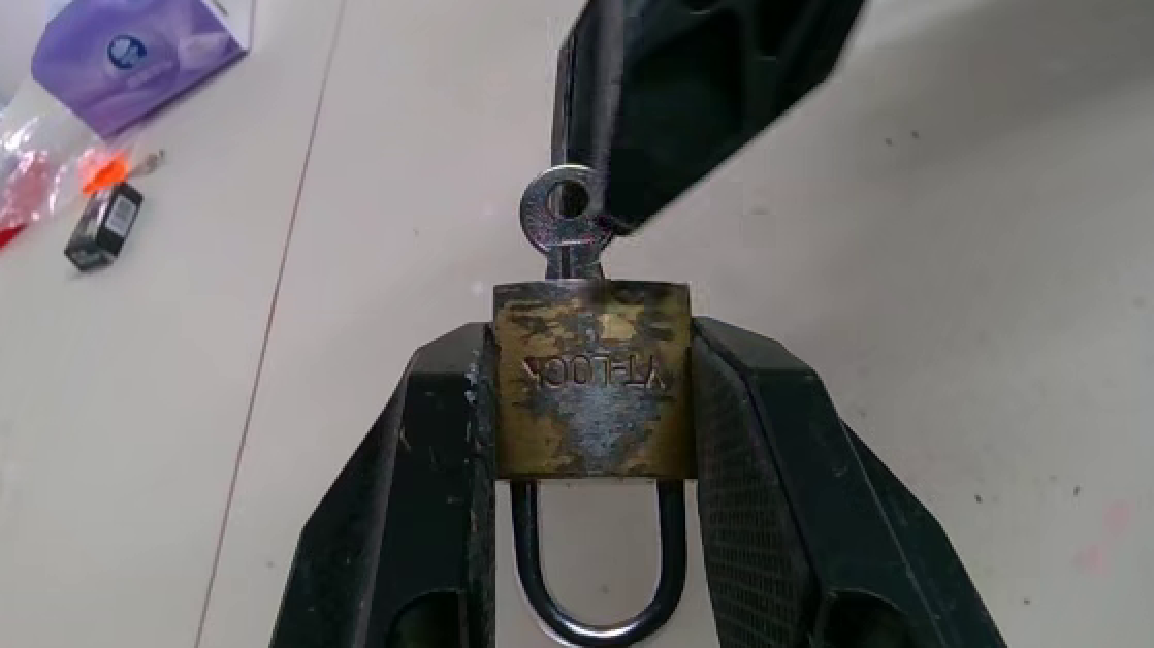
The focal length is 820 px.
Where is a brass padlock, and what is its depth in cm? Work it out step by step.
Location: (591, 351)
Endpoints: (591, 278), (596, 474)
Size in pixels = sqrt((596 - 591)**2 + (474 - 278)**2) = 196 px
Real size ~ 2.3 cm
Distance = focal length * real size / size in pixels = 820 * 2.3 / 196 = 9.6 cm
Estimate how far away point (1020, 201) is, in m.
0.19
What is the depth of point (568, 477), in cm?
9.0
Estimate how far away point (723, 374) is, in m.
0.08
